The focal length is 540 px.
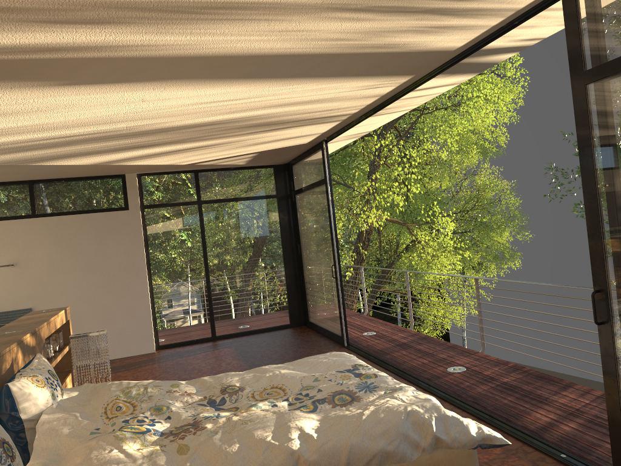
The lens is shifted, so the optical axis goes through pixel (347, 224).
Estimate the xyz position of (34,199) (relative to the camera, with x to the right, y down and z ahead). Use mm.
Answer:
(-4113, -328, 7026)

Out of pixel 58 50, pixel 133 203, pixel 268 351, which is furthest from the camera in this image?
pixel 133 203

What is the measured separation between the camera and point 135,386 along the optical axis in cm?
291

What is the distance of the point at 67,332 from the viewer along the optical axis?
4.89 m

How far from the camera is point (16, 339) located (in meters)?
3.21

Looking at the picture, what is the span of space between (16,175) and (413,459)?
4.78 meters

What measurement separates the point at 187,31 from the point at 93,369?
3003mm

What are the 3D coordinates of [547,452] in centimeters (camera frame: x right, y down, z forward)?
(115, 131, 309)

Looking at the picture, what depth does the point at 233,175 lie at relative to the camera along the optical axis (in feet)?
26.0

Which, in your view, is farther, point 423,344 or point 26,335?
point 423,344

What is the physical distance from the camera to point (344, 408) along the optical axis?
2.56 m

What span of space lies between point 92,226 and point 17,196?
38.4 inches

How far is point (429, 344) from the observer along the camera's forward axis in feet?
19.9

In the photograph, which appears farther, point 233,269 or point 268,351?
point 233,269

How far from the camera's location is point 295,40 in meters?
2.36

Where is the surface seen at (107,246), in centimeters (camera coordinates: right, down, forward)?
(-324, 28, 723)

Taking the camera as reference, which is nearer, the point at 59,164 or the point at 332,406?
the point at 332,406

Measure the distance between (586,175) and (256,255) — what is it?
6001 millimetres

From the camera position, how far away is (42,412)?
2.62 metres

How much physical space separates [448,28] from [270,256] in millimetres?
5730

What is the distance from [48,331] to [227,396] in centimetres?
192

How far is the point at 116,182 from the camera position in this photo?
7374mm

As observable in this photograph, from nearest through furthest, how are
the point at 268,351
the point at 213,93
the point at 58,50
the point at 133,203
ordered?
the point at 58,50, the point at 213,93, the point at 268,351, the point at 133,203
